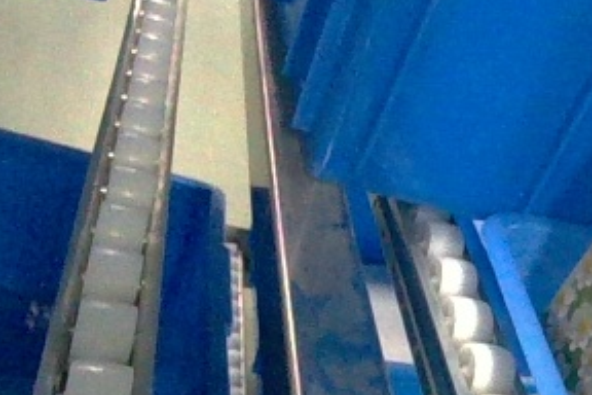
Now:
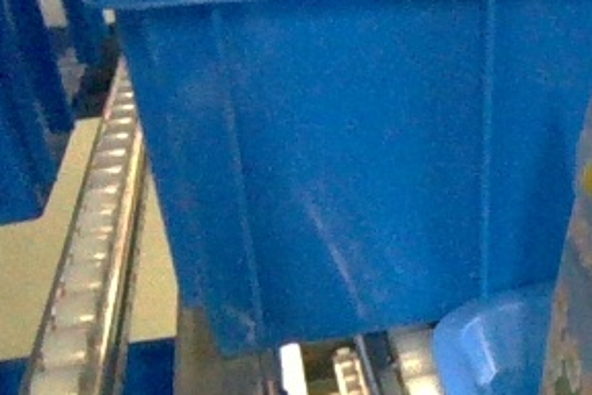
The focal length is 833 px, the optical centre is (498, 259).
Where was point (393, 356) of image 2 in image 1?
[423, 234]
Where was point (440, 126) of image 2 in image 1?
[565, 70]
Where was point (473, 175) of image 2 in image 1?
[566, 118]
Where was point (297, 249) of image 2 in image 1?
[416, 116]
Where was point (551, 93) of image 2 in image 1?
out of view
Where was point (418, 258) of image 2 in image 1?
[494, 163]
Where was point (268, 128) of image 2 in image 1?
[452, 14]
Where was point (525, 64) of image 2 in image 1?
out of view
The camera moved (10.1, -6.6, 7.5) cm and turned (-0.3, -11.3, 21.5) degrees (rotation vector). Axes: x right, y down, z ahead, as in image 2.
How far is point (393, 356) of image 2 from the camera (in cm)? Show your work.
Match in image 1: (423, 234)
Lens distortion: small
With the camera's turn undone = (423, 234) rotated by (0.3, 11.3, -21.5) degrees = (579, 228)
Parallax in x = 579 - 393 = 186 px
Pixels from centre = 579 - 498 = 81 px
Depth = (focal length · move right - pixels from centre · move ahead) / parallax = (833 · 10.1 - 81 · 7.5) / 186 = (8413.3 - 607.5) / 186 = 7805.8 / 186 = 42.0 cm
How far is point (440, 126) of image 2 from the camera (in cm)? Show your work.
Match in image 1: (565, 70)
Lens distortion: small
With the camera's turn undone = (565, 70) rotated by (0.3, 11.3, -21.5) degrees = (653, 18)
Parallax in x = 653 - 440 = 213 px
Pixels from centre = 653 - 498 = 155 px
Depth = (focal length · move right - pixels from centre · move ahead) / parallax = (833 · 10.1 - 155 · 7.5) / 213 = (8413.3 - 1162.5) / 213 = 7250.8 / 213 = 34.0 cm
